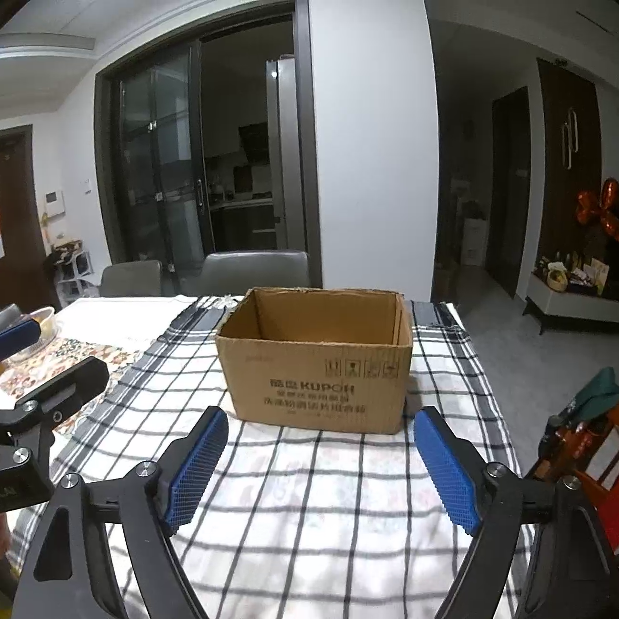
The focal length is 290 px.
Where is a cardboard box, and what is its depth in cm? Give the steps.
Pixel: (320, 360)
Edge pixels: (218, 355), (410, 363)
Size in pixels = √((410 - 218)² + (363 - 355)²) = 192 px
True size ≈ 22.8 cm
Depth = focal length · true size / size in pixels = 290 · 22.8 / 192 = 34.4 cm
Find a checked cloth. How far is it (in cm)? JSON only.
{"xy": [310, 523], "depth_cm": 27.4}
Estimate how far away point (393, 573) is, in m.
0.212
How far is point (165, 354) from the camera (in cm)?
58.0
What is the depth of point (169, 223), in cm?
166.7
